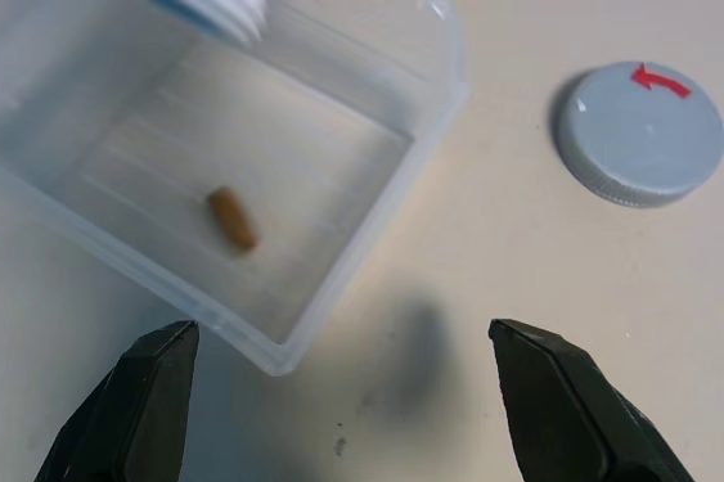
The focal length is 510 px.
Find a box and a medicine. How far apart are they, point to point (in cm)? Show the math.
Box: at (327, 193), depth ≈ 17.0 cm
Medicine: at (233, 220), depth ≈ 16.3 cm
Offset in the image plane ≈ 3.2 cm
Depth offset = 17.0 - 16.3 = 0.7 cm
Total distance = sqrt(offset in the image plane^2 + depth offset^2) = sqrt(3.2^2 + 0.7^2) = 3.3 cm
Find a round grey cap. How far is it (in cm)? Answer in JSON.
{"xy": [637, 134], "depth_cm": 17.1}
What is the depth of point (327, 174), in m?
0.172
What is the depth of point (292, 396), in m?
0.154
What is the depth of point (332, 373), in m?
0.156
